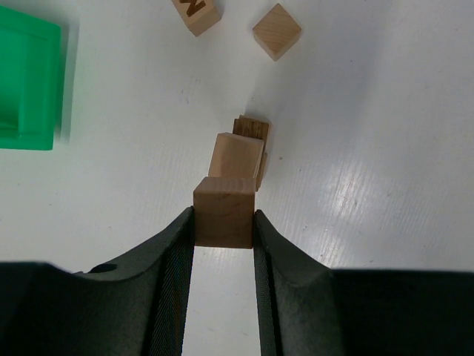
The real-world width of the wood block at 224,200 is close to 2.8 cm.
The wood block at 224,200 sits 14.0 cm from the camera.
